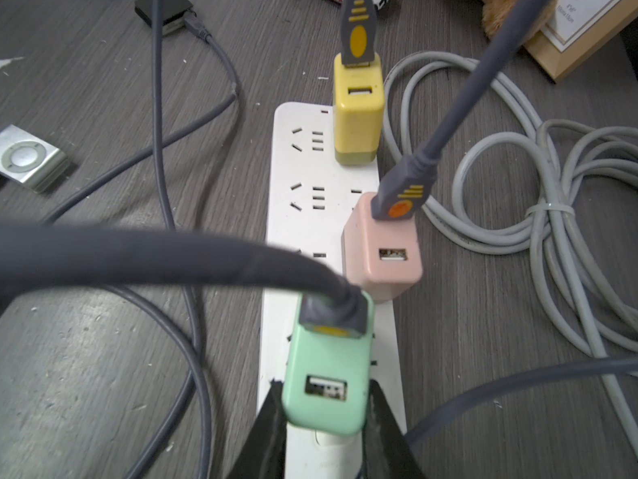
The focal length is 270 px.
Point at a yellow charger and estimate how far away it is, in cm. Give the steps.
Pixel: (357, 102)
Endpoints: (333, 109), (383, 109)
Size in the image = 383 - 333 = 50 px
Real size ≈ 2.7 cm
Distance = focal length · real size / size in the image = 270 · 2.7 / 50 = 14.6 cm
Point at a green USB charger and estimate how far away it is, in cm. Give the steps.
Pixel: (328, 368)
Endpoints: (289, 355), (370, 366)
Size in the image = √((370 - 289)² + (366 - 355)²) = 82 px
Real size ≈ 2.3 cm
Distance = focal length · real size / size in the image = 270 · 2.3 / 82 = 7.6 cm
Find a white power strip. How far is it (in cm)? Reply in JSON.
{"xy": [317, 188], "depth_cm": 17.3}
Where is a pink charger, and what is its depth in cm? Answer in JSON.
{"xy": [382, 258], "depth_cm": 11.8}
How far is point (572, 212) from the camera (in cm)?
19.6
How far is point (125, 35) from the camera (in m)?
0.233
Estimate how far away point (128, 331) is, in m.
0.152
